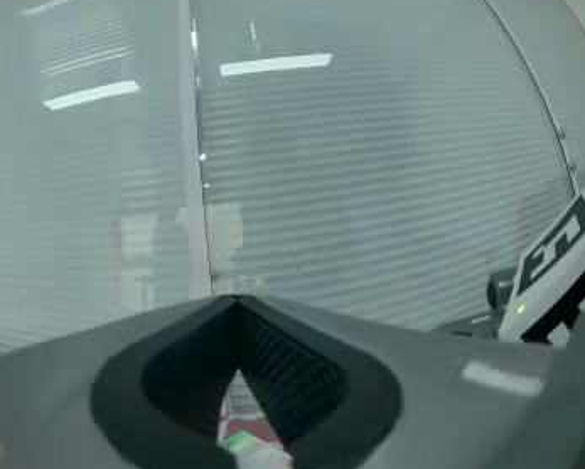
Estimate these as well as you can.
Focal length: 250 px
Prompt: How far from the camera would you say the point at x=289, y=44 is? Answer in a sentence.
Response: The distance between the lens and the point at x=289, y=44 is 47.1 cm.

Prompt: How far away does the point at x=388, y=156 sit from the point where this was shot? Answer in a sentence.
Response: From where the picture was taken, the point at x=388, y=156 is about 50.3 cm away.

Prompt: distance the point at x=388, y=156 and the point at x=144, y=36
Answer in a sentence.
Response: Measured point to point, the point at x=388, y=156 and the point at x=144, y=36 are 63.1 cm apart.

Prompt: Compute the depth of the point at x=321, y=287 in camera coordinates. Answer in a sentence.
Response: Seen from the camera, the point at x=321, y=287 lies at a depth of 47.9 cm.

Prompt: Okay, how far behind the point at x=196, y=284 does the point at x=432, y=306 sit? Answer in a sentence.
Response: Subtracting the depth of the point at x=196, y=284 from that of the point at x=432, y=306 gives 8.5 cm.

